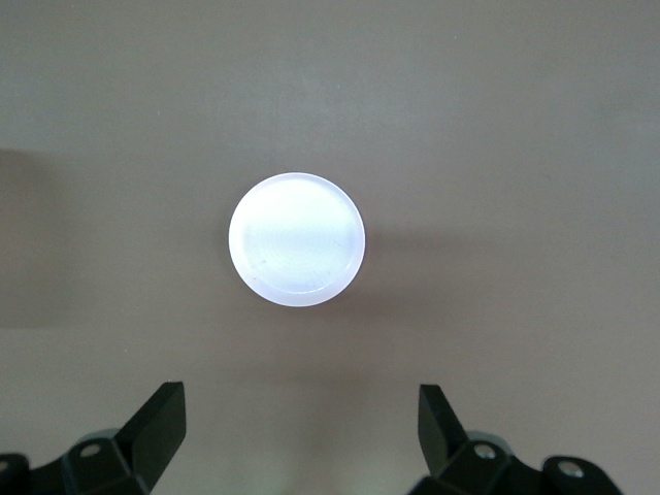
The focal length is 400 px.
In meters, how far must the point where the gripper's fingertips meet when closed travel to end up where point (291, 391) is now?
0.471

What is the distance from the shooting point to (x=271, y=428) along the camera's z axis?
0.618 m

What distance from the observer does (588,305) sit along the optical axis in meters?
0.572

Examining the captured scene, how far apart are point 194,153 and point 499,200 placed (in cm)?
42.0

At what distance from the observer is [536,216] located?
1.798 feet

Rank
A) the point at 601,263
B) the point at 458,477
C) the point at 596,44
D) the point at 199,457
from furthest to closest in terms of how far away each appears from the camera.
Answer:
the point at 199,457
the point at 601,263
the point at 596,44
the point at 458,477

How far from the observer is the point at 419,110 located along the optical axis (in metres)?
0.523

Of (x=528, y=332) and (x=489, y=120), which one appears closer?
(x=489, y=120)

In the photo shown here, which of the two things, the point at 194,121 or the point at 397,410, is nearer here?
the point at 194,121

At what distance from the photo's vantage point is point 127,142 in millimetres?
535

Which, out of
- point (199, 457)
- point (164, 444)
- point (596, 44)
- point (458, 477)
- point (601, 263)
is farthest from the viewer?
point (199, 457)

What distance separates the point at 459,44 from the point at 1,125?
0.615 meters

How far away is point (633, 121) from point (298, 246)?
47.5cm

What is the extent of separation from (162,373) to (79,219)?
0.255m

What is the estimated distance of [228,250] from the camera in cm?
56.4

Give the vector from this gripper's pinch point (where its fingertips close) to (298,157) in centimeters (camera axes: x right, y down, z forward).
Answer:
(-3.5, -18.3, 37.3)

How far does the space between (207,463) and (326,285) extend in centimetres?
35.5

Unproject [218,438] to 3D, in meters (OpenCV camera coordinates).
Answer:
(-0.180, 0.298, 0.623)

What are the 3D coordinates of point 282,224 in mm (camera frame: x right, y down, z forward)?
(-70, -34, 551)

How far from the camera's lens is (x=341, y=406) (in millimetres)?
608

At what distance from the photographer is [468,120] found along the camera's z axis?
0.524m

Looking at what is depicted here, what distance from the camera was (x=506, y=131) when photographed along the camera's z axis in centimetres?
52.6

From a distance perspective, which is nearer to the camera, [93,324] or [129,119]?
[129,119]

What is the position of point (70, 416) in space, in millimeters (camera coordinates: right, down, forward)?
(-410, 262, 619)

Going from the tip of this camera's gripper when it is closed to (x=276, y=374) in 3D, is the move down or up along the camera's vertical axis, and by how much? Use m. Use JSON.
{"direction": "down", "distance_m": 0.130}

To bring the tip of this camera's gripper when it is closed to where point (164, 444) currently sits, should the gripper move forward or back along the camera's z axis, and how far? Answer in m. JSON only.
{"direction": "back", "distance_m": 0.032}

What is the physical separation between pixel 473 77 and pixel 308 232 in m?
0.296
